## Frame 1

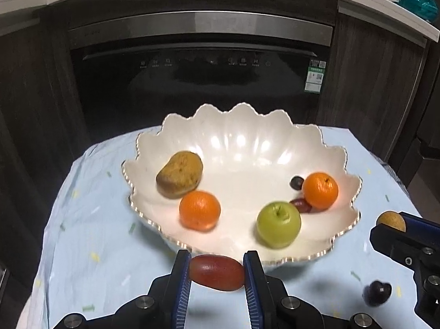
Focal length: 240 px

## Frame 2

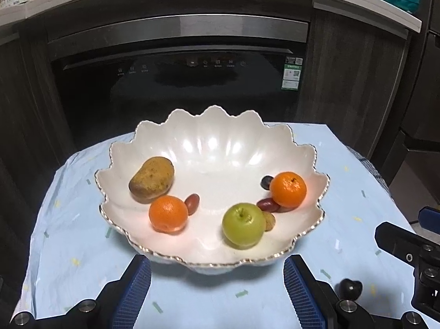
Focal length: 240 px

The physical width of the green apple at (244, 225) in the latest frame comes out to 47 millimeters.
